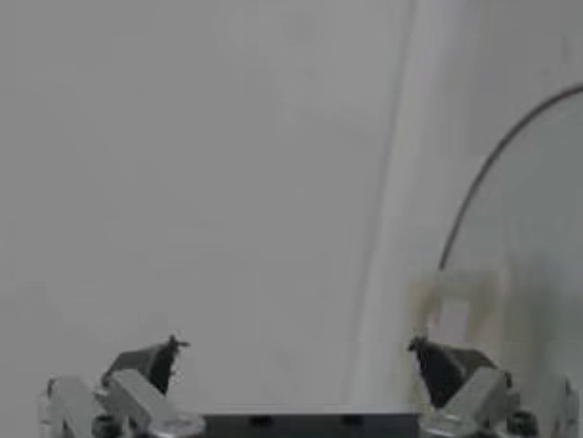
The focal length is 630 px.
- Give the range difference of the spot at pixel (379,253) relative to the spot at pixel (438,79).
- 3.3 in
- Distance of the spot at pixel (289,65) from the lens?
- 24.9 in
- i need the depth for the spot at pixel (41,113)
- 22.9 in
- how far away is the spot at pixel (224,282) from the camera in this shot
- 24.8 in
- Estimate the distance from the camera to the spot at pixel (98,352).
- 23.9 in
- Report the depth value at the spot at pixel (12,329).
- 23.1 in
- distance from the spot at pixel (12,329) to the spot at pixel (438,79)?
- 17.6 in
